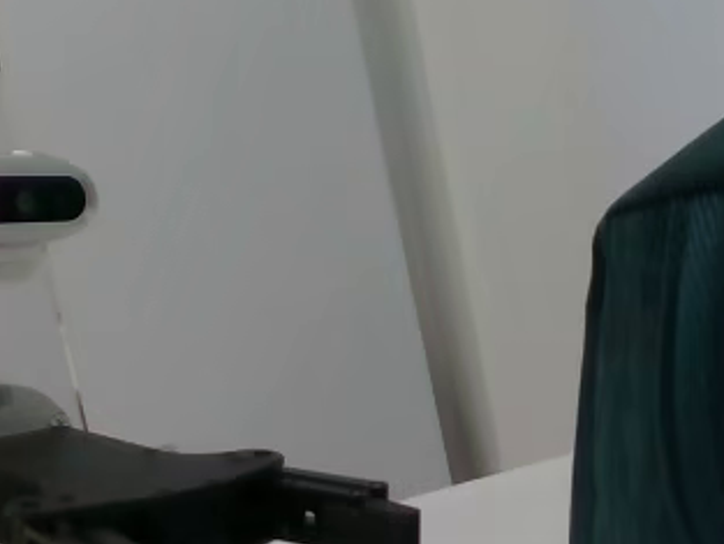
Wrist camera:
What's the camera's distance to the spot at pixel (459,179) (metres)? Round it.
1.26 m.
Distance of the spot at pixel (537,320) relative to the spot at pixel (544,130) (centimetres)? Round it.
18 cm.
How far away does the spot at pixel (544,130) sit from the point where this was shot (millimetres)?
1090 mm.
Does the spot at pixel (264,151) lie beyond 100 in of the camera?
No.
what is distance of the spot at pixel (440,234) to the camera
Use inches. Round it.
52 in.
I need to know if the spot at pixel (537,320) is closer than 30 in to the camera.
No.
